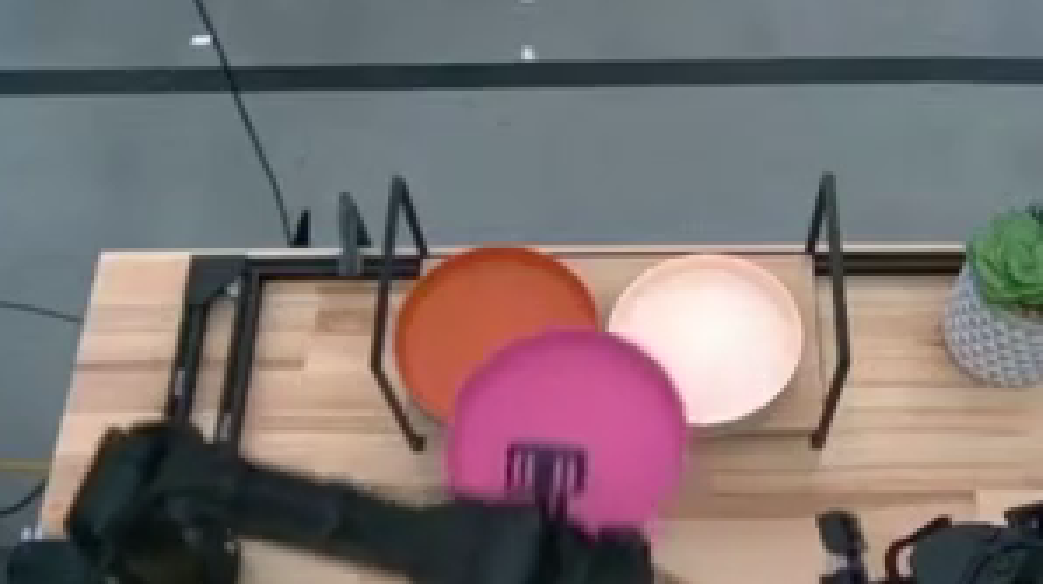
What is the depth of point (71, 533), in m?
0.672
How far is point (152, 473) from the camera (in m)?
0.687
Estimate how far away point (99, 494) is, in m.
0.676
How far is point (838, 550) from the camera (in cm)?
84.7
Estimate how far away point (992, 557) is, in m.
0.733
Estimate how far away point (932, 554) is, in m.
0.750
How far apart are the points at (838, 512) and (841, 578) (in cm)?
5.1
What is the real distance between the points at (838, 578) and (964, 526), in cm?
13.5
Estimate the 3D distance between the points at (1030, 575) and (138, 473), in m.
0.588
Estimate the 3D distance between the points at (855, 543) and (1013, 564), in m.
0.141
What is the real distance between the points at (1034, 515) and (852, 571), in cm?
14.1
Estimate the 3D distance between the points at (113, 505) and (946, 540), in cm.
52.9
